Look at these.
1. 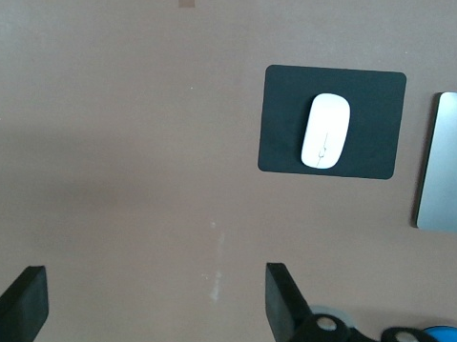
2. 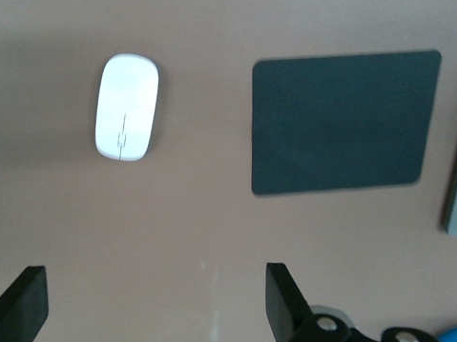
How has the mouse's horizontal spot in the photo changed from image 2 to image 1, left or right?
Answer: Right.
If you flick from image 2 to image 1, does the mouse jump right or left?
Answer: Right.
